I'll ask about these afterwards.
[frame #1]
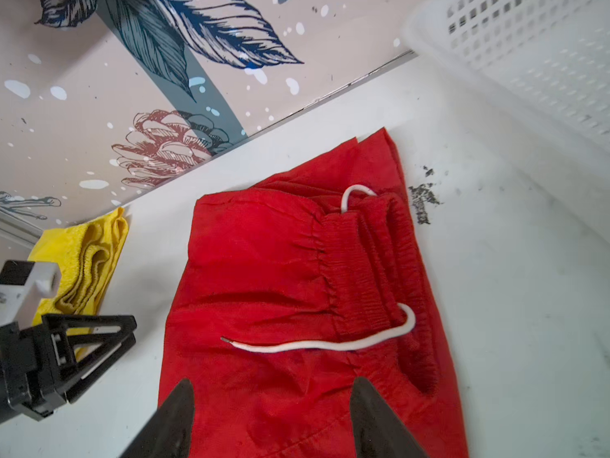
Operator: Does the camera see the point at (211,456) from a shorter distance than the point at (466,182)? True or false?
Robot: True.
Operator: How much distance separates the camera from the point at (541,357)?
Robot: 21.2cm.
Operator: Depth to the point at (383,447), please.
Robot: 7.1cm.
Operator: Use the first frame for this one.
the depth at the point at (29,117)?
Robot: 44.2cm.
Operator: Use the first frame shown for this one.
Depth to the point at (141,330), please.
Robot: 36.9cm.
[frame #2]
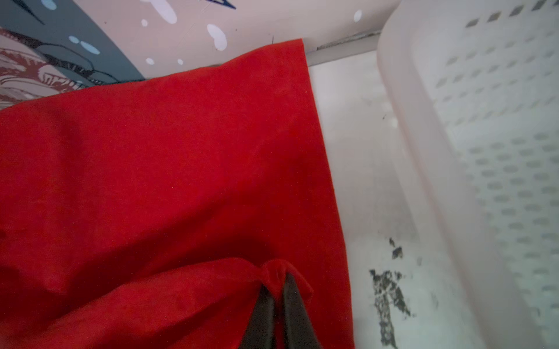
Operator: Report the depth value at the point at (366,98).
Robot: 19.6cm.
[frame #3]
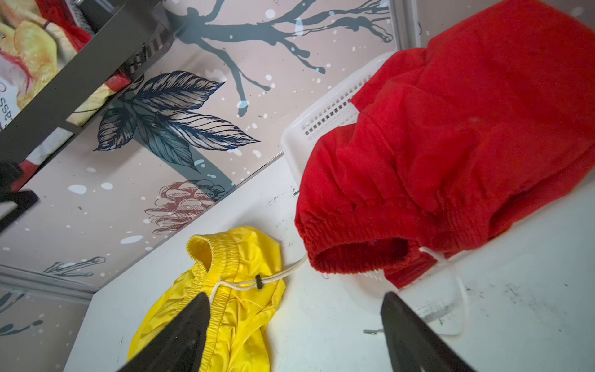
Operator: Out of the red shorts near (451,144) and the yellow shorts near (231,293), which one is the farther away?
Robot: The yellow shorts.
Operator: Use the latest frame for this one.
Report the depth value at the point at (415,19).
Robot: 45.8cm.
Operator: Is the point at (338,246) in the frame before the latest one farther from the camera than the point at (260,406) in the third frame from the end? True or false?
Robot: False.
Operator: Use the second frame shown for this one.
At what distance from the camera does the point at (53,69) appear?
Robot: 23.6cm.
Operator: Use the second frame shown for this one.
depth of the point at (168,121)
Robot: 21.2cm.
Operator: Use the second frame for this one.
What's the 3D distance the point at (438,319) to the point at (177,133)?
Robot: 26.7cm.
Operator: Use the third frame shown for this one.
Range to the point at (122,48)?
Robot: 26.7cm.
